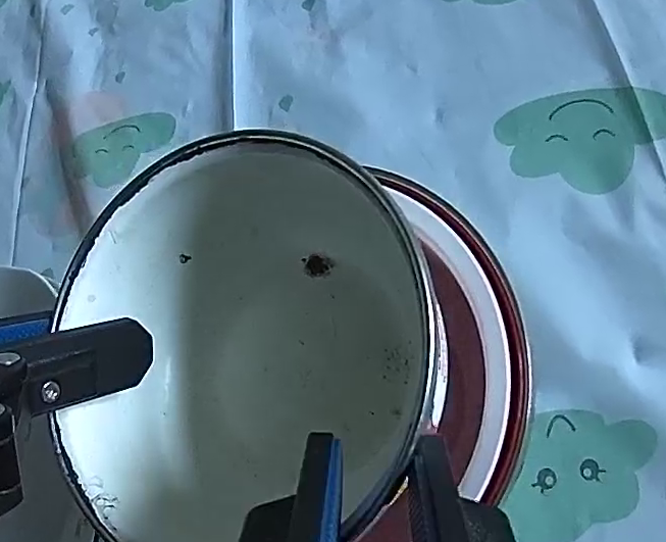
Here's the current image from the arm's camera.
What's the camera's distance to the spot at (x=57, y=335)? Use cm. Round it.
Roughly 14 centimeters.
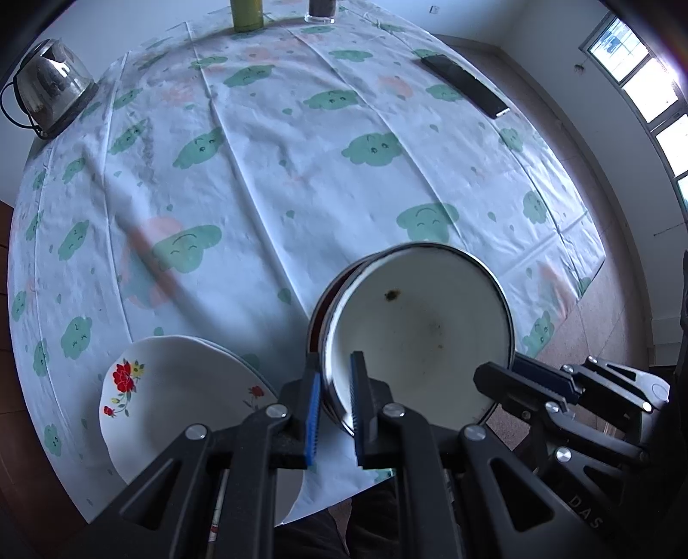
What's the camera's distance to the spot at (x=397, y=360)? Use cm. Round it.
Roughly 16 centimeters.
